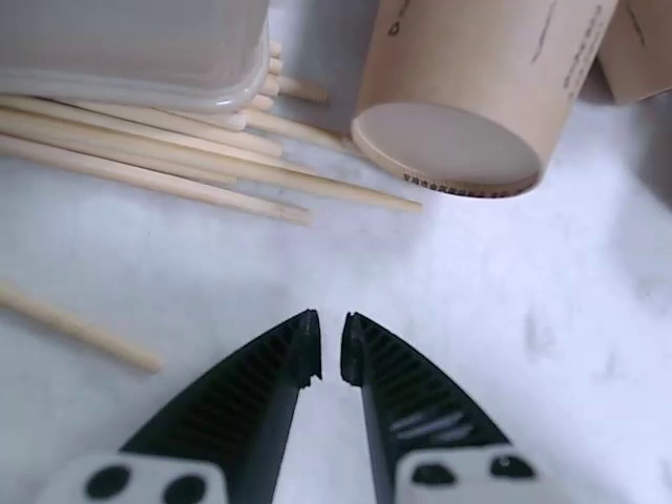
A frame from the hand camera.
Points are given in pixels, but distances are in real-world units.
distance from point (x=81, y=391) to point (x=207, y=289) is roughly 4 cm
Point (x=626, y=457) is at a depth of 17 cm.
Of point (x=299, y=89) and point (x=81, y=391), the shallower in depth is point (x=81, y=391).
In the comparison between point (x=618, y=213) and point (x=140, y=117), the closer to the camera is point (x=140, y=117).
